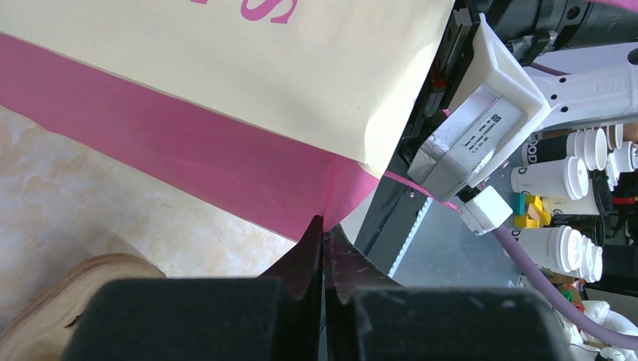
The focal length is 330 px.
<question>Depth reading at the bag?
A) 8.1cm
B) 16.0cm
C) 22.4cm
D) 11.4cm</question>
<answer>D</answer>
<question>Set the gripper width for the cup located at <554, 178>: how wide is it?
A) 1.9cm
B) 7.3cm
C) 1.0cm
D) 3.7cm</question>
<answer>B</answer>
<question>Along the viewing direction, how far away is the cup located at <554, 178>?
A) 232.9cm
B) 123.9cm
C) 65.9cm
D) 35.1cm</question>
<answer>C</answer>
